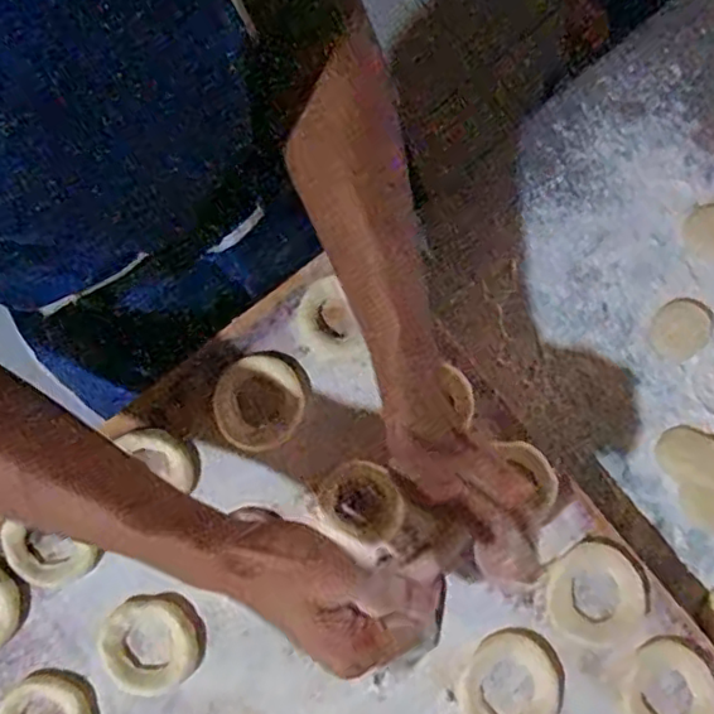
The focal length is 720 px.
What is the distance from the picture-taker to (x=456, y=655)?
48.6 centimetres

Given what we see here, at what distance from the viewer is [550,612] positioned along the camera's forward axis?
1.601 ft

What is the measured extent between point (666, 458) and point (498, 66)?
33.5cm

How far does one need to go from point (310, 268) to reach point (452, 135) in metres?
0.17

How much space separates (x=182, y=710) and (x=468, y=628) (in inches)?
7.83

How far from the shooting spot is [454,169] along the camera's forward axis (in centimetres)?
58.6

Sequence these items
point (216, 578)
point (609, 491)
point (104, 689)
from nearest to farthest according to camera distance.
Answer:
point (216, 578) → point (104, 689) → point (609, 491)

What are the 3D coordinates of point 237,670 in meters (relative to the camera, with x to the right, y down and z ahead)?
(-0.080, 0.211, 0.487)

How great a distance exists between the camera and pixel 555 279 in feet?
1.85

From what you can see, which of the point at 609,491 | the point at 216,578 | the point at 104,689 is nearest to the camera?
the point at 216,578

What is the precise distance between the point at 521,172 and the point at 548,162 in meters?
0.02

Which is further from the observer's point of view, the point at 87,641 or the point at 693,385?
the point at 693,385

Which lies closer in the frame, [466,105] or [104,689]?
[104,689]

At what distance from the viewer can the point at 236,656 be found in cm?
48.8

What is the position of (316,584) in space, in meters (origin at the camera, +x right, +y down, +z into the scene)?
(-0.020, 0.109, 0.346)

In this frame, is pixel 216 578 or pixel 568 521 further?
pixel 568 521

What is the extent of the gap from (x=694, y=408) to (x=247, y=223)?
13.93 inches

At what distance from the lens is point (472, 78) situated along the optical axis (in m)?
0.59

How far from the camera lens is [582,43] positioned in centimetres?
58.6

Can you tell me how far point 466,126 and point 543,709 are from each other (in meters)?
0.43

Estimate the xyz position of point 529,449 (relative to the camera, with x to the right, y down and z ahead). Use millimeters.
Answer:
(119, 64, 500)

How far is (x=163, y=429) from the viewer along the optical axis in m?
0.51

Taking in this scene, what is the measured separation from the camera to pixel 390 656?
1.223ft
